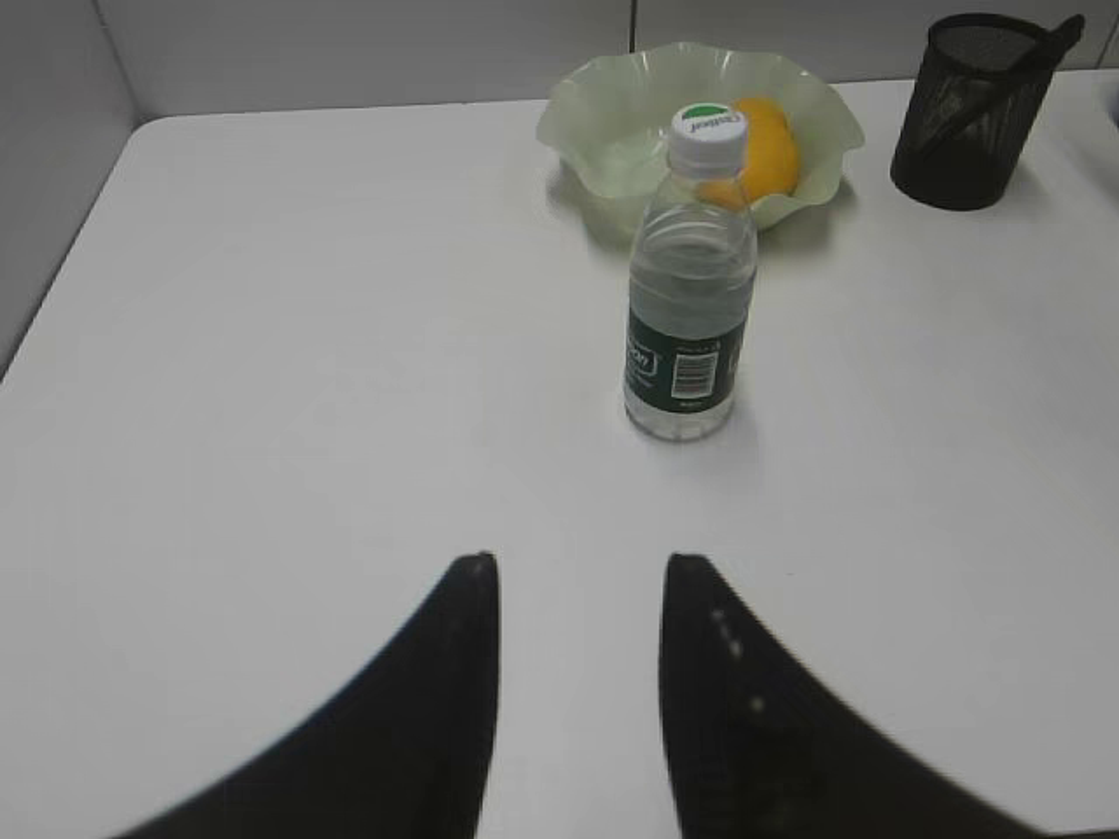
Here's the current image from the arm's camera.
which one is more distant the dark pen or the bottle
the dark pen
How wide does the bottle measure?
5.5 cm
